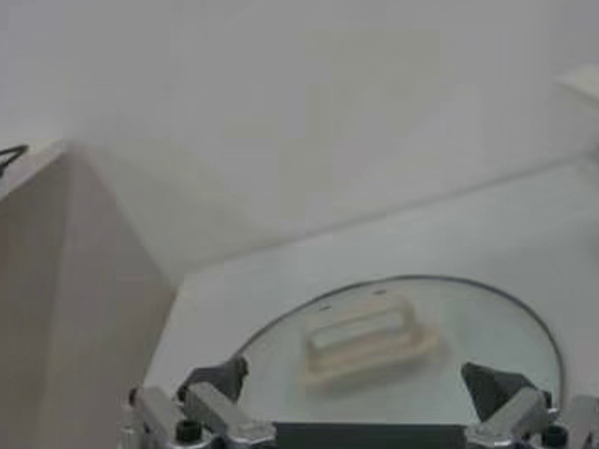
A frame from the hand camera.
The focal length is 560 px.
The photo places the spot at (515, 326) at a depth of 42.7 centimeters.
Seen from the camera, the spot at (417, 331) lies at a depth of 40.5 centimeters.
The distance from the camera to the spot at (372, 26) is 59.5 centimeters.
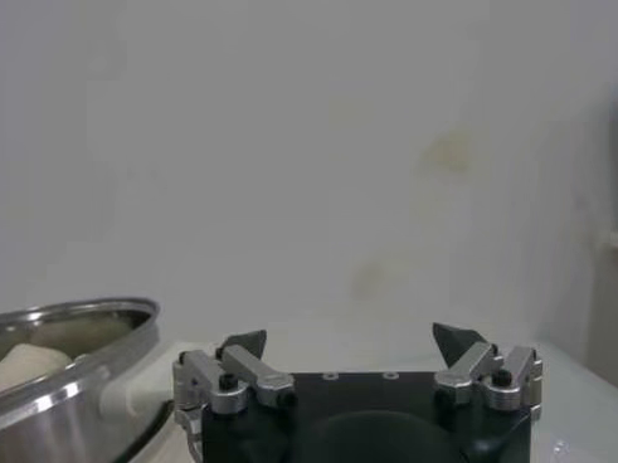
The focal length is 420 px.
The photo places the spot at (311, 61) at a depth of 62.4 centimeters.
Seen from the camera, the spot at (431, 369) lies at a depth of 62.3 centimeters.
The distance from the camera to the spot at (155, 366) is 28.7 centimeters.
